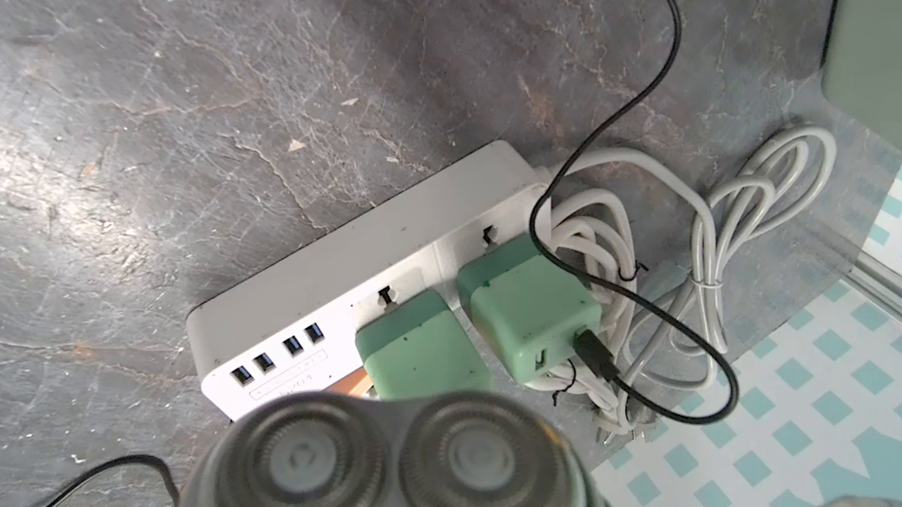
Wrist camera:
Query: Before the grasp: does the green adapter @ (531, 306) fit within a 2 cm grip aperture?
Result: No
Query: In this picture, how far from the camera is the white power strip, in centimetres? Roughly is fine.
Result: 20
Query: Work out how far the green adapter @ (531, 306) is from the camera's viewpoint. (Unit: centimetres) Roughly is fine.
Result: 20
